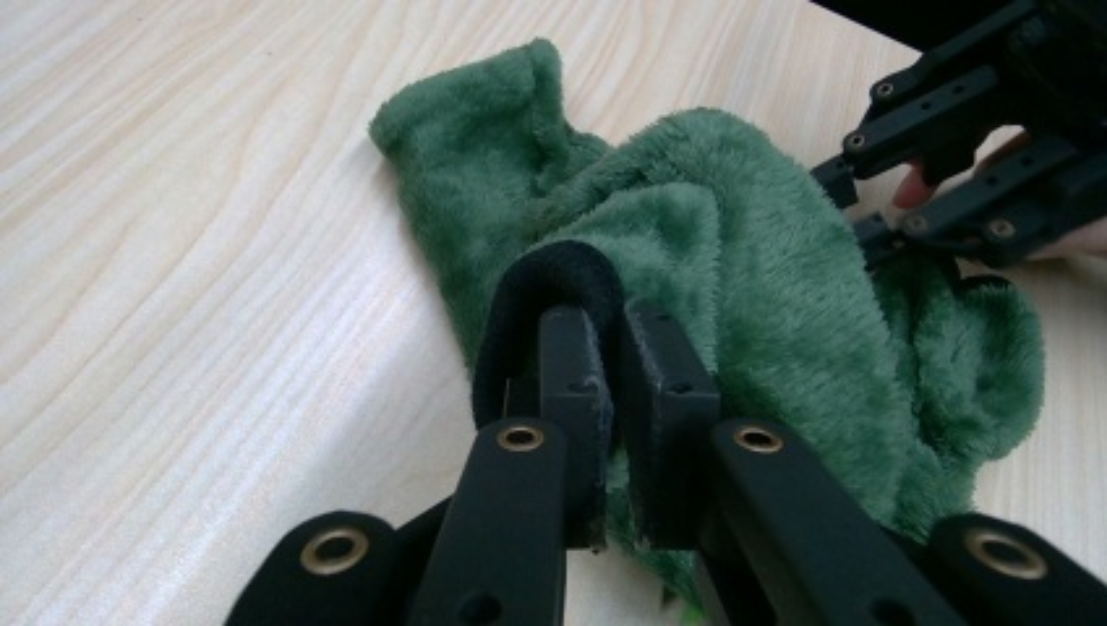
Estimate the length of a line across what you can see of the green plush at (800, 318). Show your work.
Real size ≈ 24.1 cm
Edges: (387, 155), (1035, 412)
Size in the image = √((1035 - 387)² + (412 - 155)²) = 697 px
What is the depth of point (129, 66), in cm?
21.5
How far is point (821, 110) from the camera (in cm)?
28.4
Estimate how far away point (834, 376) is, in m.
0.126
